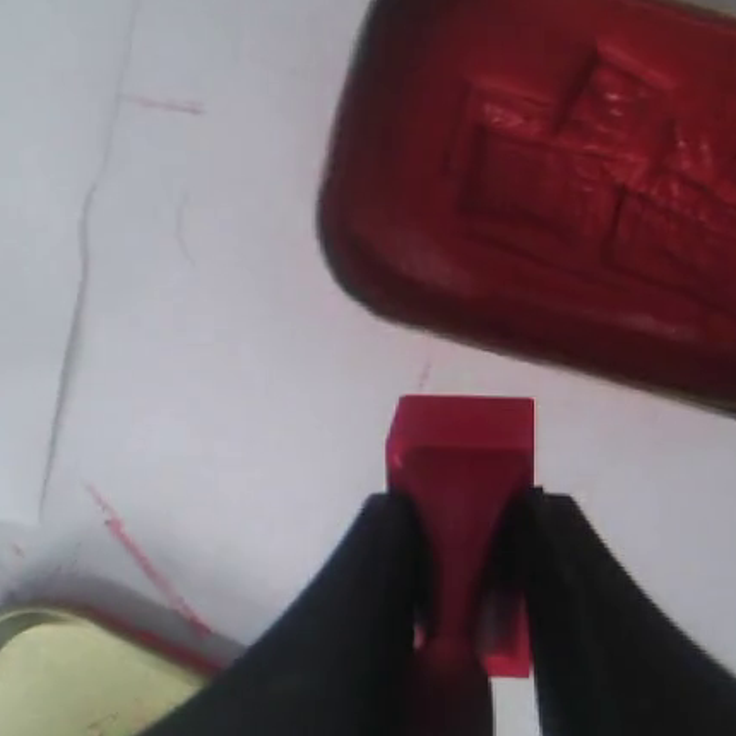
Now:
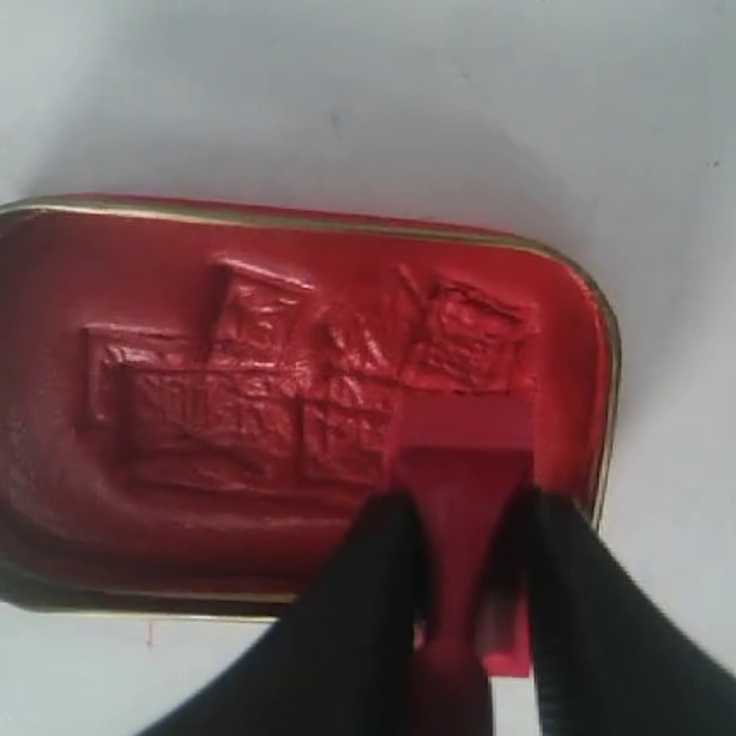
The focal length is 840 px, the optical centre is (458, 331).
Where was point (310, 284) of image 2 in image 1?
[668, 80]
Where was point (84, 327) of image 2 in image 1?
[470, 80]
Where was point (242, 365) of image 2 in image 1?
[584, 147]
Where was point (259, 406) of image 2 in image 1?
[587, 189]
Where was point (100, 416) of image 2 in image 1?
[456, 168]
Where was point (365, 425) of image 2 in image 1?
[672, 226]
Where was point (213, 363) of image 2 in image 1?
[559, 141]
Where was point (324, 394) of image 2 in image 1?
[646, 189]
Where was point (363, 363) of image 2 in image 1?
[691, 166]
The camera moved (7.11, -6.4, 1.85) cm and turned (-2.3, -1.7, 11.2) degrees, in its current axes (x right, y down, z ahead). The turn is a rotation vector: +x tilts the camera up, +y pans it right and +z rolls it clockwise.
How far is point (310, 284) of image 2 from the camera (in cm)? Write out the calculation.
In image 1: (668, 80)
Lens distortion: small
Corrected for the turn = (668, 80) rotated by (2.3, 1.7, -11.2) degrees = (640, 2)
Parallax in x = 640 - 310 = 330 px
Pixels from centre = 640 - 458 = 182 px
Depth = (focal length * move right - pixels from centre * move ahead) / parallax = (840 * 7.11 - 182 * 1.85) / 330 = (5972.4 - 336.7) / 330 = 5635.7 / 330 = 17.1 cm
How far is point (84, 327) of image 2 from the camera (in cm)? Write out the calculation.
In image 1: (470, 80)
Lens distortion: small
Corrected for the turn = (470, 80) rotated by (2.3, 1.7, -11.2) degrees = (442, 43)
Parallax in x = 442 - 84 = 358 px
Pixels from centre = 442 - 458 = -16 px
Depth = (focal length * move right - pixels from centre * move ahead) / parallax = (840 * 7.11 - (-16) * 1.85) / 358 = (5972.4 - (-29.6)) / 358 = 6002 / 358 = 16.8 cm
